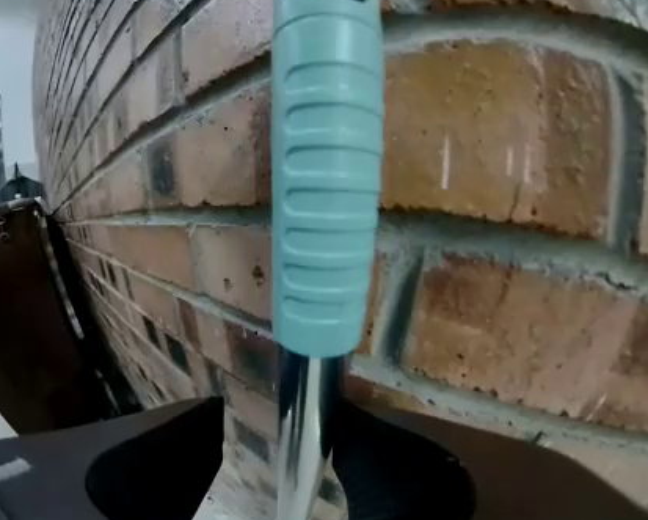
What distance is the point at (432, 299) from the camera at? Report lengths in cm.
Roughly 7.7 cm
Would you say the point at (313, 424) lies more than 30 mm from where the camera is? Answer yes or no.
Yes
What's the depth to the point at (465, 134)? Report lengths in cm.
Roughly 6.0 cm
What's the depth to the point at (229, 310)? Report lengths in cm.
Roughly 13.5 cm
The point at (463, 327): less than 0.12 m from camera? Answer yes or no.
Yes
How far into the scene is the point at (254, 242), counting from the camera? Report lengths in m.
Roughly 0.108 m
